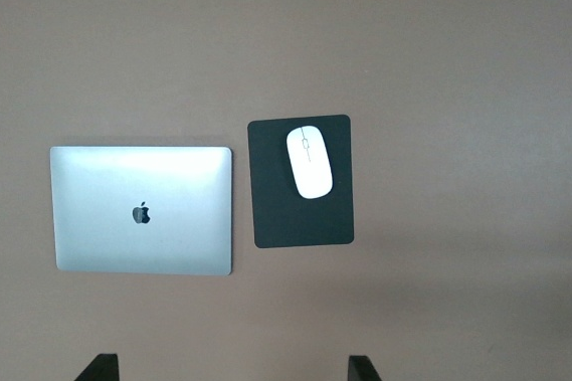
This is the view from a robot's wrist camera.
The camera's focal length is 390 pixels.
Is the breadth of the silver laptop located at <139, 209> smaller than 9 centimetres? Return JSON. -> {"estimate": false}
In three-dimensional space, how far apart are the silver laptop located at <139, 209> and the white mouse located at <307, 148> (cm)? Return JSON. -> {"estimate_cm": 29.3}
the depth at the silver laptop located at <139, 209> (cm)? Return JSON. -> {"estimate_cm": 65.1}
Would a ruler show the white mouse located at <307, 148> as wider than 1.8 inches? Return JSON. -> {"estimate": true}
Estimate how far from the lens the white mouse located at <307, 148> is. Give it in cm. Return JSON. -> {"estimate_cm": 60.5}
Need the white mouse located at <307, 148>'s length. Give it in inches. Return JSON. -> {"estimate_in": 4.5}
